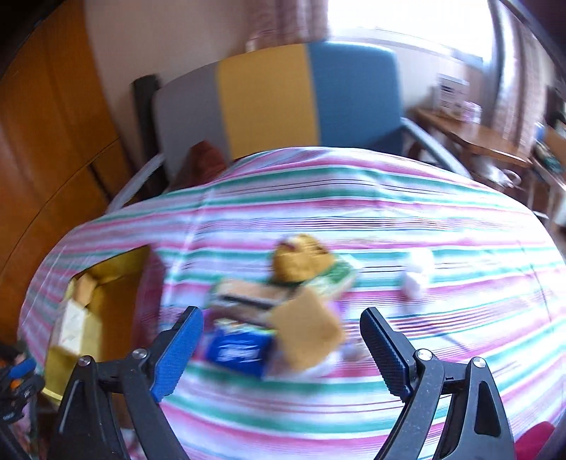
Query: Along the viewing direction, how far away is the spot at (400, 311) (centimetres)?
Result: 23.8 cm
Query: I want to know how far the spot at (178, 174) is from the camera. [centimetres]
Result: 96.8 cm
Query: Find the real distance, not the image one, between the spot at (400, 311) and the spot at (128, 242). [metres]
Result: 0.552 m
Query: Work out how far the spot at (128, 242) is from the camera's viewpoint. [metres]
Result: 0.422 m
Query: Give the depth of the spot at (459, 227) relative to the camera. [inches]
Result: 12.0 in
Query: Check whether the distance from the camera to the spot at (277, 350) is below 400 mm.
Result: yes
